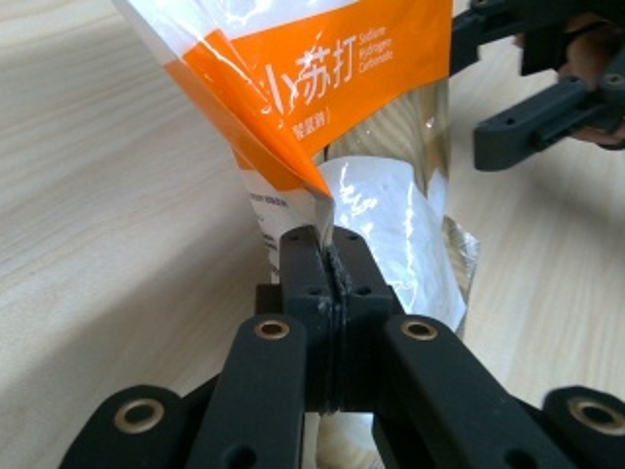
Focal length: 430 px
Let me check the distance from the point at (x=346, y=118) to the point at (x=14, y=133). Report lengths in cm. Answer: 12.1 centimeters.
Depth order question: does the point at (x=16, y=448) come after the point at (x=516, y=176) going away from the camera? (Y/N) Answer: N.
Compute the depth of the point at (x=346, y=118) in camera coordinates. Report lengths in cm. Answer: 11.1 centimeters.
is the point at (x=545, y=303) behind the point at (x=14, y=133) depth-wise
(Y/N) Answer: Y.
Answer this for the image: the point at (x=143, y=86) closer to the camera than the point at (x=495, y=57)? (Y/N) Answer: Y.
